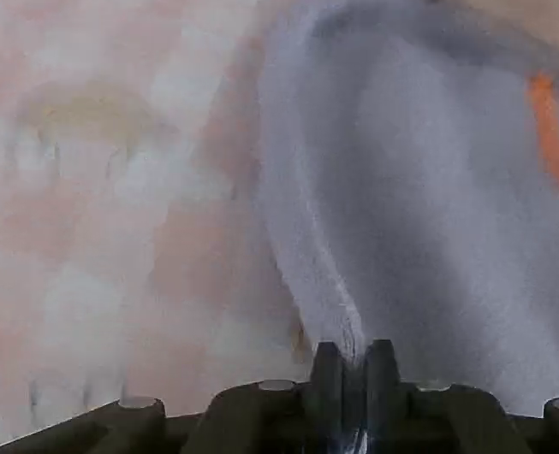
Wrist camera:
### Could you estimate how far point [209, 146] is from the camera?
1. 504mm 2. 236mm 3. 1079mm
2

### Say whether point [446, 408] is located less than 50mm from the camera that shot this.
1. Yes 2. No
2

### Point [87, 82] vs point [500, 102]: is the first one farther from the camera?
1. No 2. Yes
1

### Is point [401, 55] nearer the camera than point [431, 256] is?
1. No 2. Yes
1

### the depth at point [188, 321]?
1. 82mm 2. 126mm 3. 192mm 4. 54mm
3

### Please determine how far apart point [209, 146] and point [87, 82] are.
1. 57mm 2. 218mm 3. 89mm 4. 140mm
1

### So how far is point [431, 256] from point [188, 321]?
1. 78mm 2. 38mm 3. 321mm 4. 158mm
1

